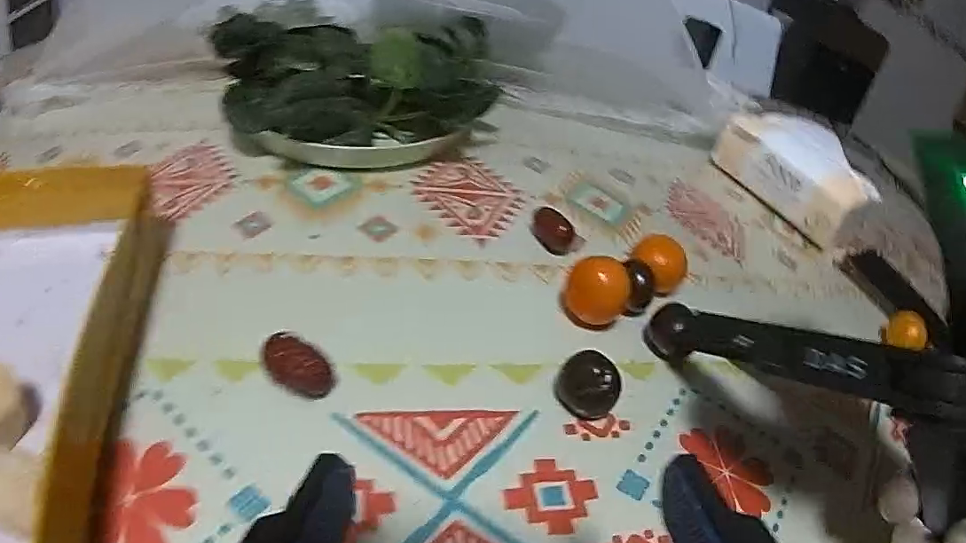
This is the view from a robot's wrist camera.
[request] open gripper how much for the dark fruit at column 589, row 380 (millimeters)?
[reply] Maybe 27 millimeters.
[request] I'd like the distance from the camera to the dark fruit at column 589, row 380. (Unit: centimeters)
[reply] Looks like 22.1 centimeters.
